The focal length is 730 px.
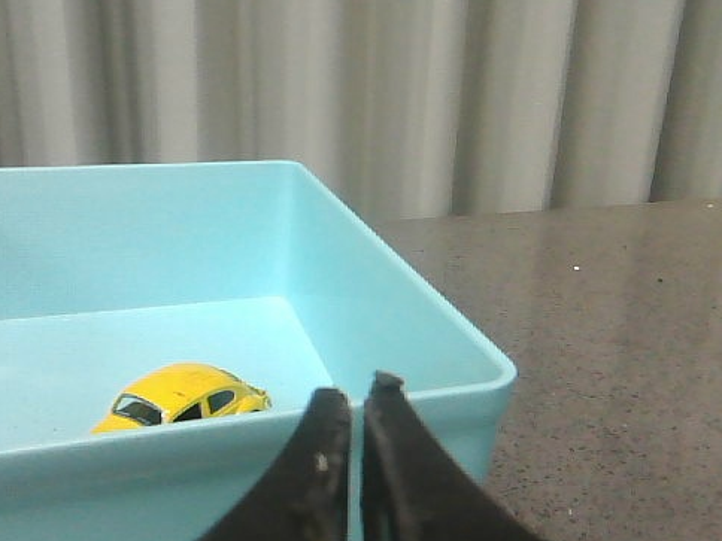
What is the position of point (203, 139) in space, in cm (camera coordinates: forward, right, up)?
(66.6, -14.3, 11.9)

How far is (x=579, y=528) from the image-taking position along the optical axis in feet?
1.068

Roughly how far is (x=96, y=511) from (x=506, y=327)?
0.366 metres

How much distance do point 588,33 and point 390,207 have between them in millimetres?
265

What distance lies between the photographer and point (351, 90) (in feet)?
2.272

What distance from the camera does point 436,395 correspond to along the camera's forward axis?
0.218 metres

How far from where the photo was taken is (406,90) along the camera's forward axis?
709mm

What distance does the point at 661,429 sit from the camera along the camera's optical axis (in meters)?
0.406

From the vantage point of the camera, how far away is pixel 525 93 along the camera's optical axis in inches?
29.51

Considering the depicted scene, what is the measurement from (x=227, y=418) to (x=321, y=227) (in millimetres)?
239

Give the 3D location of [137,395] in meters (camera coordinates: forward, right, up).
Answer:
(0.319, -0.097, -0.054)

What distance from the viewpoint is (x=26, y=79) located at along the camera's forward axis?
61.2 centimetres

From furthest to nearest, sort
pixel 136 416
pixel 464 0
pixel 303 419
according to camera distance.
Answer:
pixel 464 0 → pixel 136 416 → pixel 303 419

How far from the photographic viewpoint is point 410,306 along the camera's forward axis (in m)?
0.307

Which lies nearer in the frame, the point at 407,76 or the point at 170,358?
the point at 170,358

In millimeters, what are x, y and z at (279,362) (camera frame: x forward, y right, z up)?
(437, -48, -55)

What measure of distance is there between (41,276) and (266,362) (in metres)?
0.160

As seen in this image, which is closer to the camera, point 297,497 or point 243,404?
point 297,497

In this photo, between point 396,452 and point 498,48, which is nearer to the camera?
point 396,452

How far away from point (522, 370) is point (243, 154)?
1.164 feet

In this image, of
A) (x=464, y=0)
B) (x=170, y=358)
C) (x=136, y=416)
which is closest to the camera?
(x=136, y=416)

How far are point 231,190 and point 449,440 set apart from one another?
0.979 ft

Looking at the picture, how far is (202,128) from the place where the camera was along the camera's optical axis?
2.170 feet
